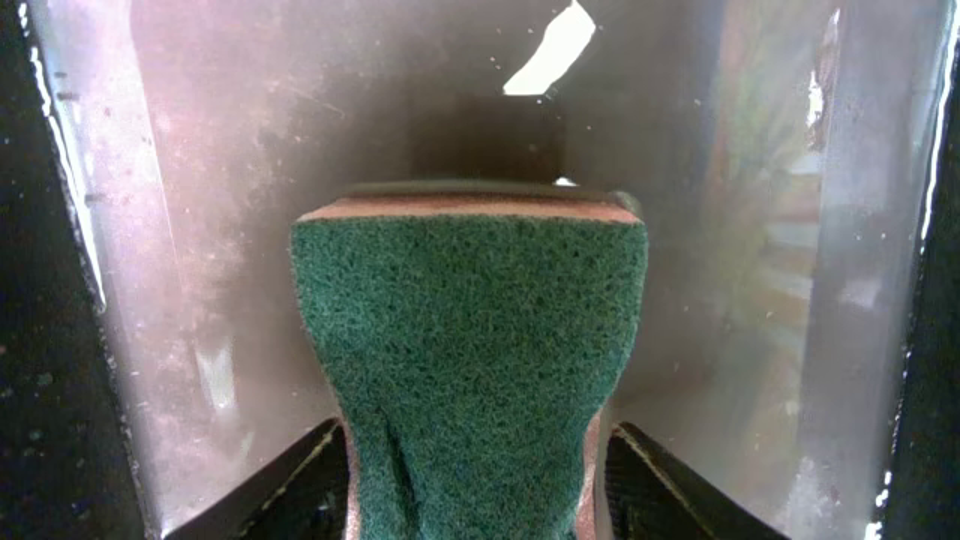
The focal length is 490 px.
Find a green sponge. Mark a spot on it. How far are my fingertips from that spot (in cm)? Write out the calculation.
Where the fingertips would meet: pixel (474, 446), depth ≈ 9.5 cm
Green sponge: pixel (471, 309), depth ≈ 7.4 cm
Ahead = object depth − fingertip depth = 7.4 − 9.5 = -2.1 cm
Right of the fingertips ≈ 0.0 cm
Down from the fingertips ≈ -2.9 cm
Distance = √(ahead² + right² + down²) = √((-2.1)² + 0.0² + (-2.9)²) = 3.6 cm
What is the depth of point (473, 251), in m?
0.073
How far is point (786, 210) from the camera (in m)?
0.097
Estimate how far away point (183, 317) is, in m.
0.104
